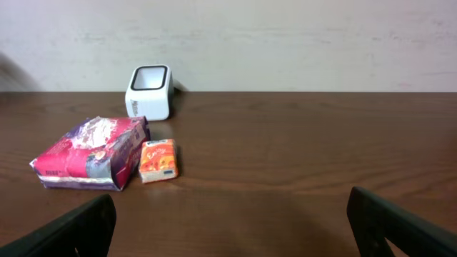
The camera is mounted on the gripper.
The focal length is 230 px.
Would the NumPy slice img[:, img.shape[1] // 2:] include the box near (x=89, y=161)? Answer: No.
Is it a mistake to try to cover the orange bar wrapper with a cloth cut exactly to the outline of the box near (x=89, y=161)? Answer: No.
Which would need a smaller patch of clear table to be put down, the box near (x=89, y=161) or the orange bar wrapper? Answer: The orange bar wrapper.
